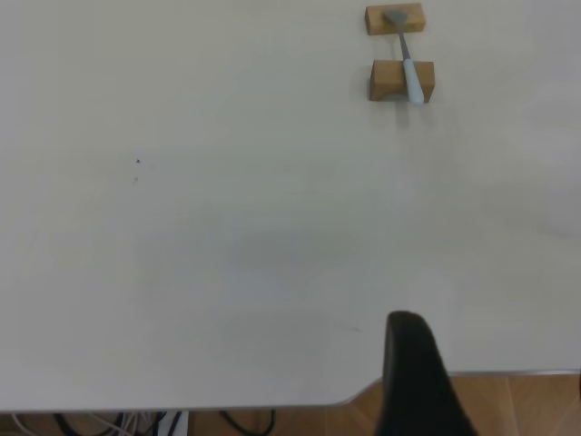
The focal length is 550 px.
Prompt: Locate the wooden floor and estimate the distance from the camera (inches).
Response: (x=526, y=403), 54 in

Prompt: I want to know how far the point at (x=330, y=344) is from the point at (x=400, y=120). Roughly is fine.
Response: ~10 in

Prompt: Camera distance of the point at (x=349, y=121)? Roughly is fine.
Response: Roughly 22 in from the viewpoint.

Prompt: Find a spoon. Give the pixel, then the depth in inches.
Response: (x=408, y=68), 22 in

